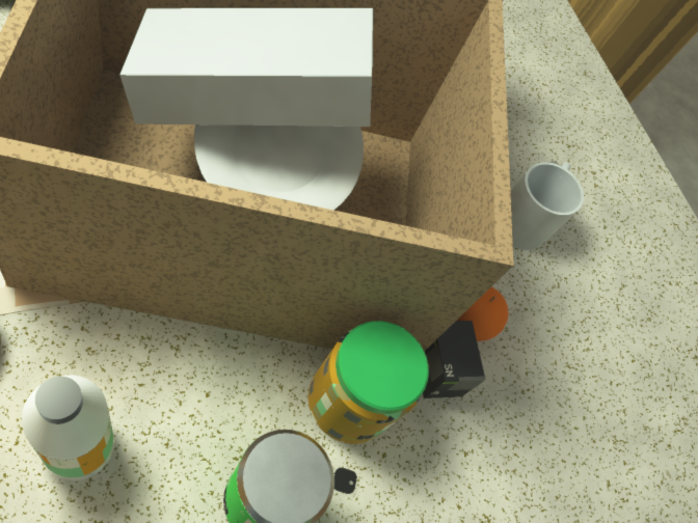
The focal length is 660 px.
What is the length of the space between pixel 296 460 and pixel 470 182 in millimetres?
274

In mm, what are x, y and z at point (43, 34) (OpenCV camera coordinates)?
(-248, -184, 521)

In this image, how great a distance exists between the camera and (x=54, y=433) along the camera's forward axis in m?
0.448

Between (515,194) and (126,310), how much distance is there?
437 mm

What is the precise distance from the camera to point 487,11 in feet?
2.057

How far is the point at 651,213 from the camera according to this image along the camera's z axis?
2.859 ft

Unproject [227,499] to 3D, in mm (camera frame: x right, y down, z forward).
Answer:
(-99, 195, 534)

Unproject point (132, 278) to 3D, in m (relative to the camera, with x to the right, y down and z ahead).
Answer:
(-0.189, 0.015, 0.565)

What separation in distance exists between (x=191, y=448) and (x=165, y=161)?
1.020 ft

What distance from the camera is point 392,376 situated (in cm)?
54.4

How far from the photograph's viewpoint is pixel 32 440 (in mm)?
456

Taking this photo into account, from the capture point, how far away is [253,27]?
582 millimetres

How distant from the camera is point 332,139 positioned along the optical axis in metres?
0.654

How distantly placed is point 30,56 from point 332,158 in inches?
11.12

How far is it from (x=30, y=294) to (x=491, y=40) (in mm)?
487

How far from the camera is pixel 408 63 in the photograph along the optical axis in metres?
0.706

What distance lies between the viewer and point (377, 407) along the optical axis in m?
0.529

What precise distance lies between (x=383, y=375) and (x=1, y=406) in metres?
0.332
